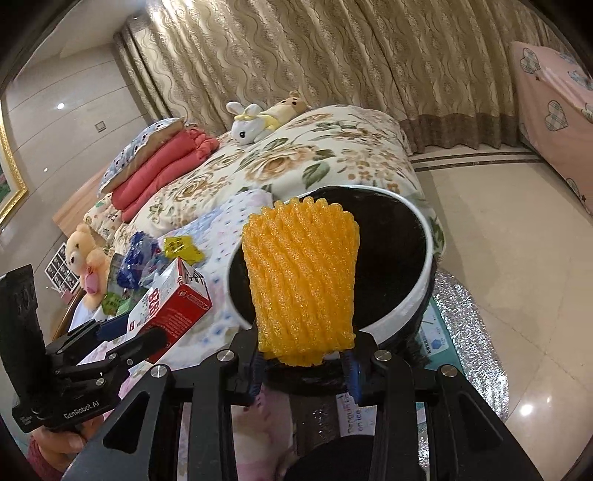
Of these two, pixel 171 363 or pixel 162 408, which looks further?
pixel 171 363

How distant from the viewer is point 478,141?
106.5 centimetres

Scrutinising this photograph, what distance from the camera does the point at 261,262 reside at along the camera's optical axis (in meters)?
0.094

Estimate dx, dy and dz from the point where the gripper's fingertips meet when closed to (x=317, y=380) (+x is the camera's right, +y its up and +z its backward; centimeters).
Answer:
(1.2, -6.6, -3.6)

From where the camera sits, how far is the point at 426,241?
0.169 metres

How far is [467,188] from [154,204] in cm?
144.1

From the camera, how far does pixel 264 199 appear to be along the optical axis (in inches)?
17.61

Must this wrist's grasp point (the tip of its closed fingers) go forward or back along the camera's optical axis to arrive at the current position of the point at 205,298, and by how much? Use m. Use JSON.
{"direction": "forward", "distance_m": 0.027}

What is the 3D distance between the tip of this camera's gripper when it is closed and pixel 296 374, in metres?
0.069

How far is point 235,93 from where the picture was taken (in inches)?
50.02

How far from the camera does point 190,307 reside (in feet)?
0.493

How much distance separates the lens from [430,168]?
1.133 metres

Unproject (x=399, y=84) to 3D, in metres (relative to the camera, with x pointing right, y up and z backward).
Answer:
(0.605, 1.044, -1.017)

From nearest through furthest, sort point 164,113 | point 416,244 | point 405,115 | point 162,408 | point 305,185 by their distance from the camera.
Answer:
point 162,408 < point 416,244 < point 305,185 < point 405,115 < point 164,113

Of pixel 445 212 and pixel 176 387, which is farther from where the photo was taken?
pixel 445 212

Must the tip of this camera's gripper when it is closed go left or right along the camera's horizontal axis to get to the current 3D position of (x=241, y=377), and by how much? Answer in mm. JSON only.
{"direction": "left", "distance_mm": 22}

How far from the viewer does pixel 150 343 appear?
0.424 feet

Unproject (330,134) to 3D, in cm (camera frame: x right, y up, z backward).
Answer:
(7.5, 30.3, -52.0)

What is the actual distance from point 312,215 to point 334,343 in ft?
0.183

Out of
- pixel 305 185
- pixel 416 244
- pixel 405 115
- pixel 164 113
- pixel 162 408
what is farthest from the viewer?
pixel 164 113

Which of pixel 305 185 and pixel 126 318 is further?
pixel 305 185

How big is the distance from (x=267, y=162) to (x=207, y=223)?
20.1cm

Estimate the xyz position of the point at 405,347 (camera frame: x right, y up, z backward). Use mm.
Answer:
(88, -80, -168)

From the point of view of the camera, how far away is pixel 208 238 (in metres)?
0.397

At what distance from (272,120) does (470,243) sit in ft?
2.948

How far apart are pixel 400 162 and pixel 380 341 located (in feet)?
1.556

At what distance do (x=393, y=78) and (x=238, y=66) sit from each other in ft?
3.378
